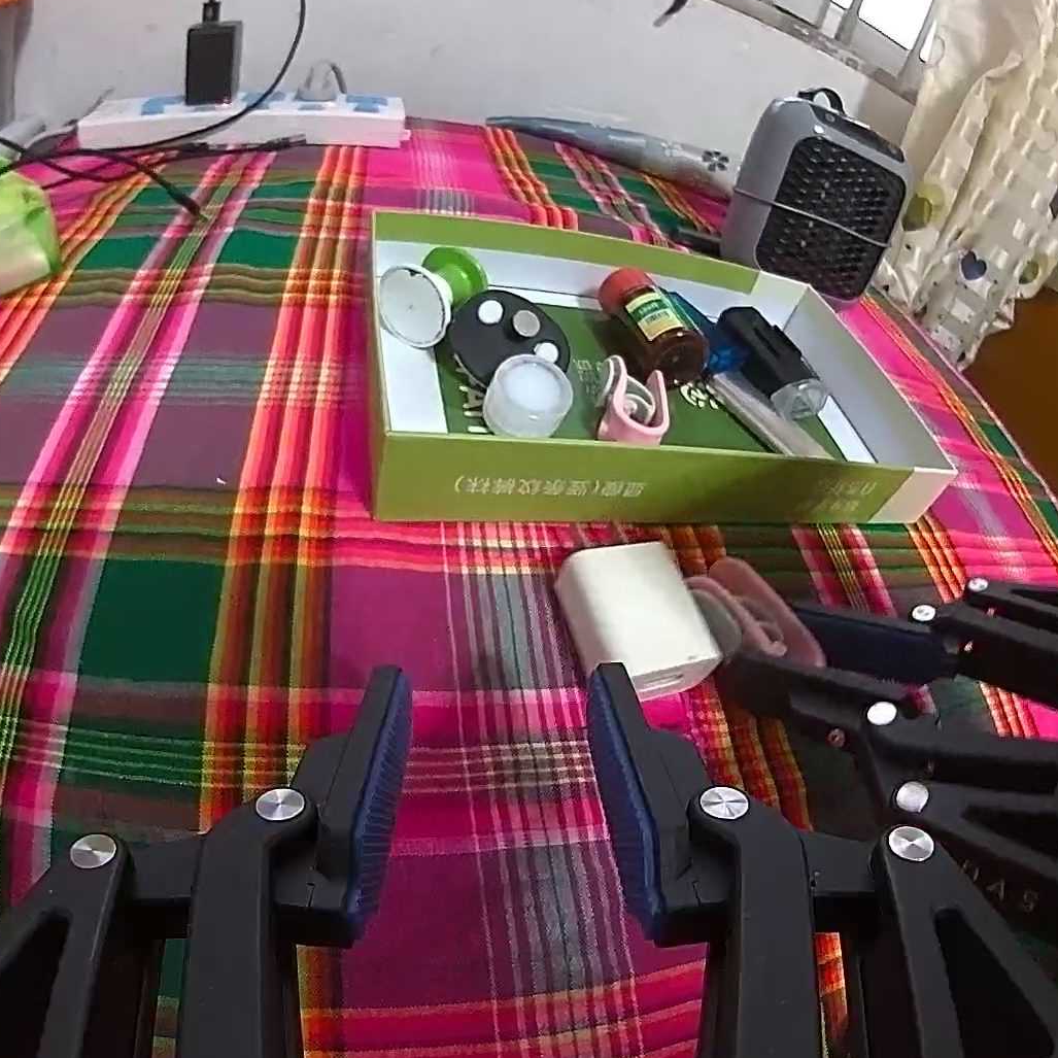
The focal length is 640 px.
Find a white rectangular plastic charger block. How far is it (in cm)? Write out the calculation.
Pixel: (624, 598)
Endpoints: (597, 548), (668, 693)
Apparent span = √((668 - 597)² + (693 - 548)²) = 161 px
Physical span ≈ 4.4 cm
Distance from the camera = focal length × physical span / apparent span = 640 × 4.4 / 161 = 17.5 cm
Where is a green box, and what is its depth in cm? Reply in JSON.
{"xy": [441, 467], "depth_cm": 16.8}
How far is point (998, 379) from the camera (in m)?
0.845
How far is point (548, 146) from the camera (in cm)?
48.7
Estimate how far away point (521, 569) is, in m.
0.184
